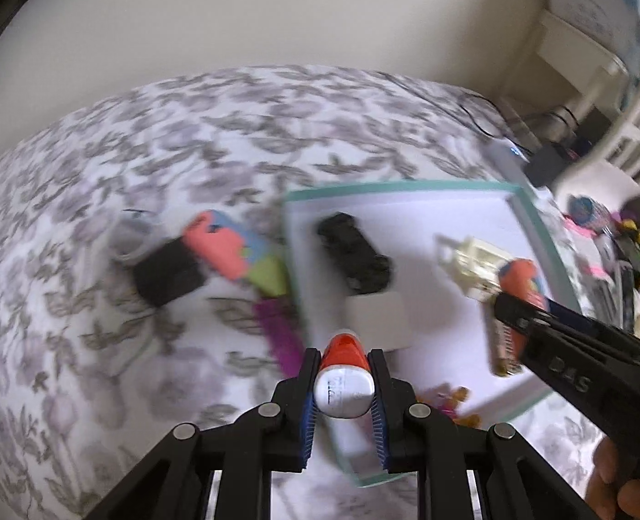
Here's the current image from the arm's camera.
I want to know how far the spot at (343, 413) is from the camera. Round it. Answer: 9 cm.
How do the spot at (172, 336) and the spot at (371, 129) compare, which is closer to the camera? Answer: The spot at (172, 336).
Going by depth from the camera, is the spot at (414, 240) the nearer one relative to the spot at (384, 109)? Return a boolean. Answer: True
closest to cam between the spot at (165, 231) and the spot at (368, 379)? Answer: The spot at (368, 379).
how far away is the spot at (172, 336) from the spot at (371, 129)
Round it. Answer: 31 cm.
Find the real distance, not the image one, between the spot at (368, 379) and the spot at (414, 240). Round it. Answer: 19 cm.
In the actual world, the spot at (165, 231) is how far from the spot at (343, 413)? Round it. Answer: 23 cm.
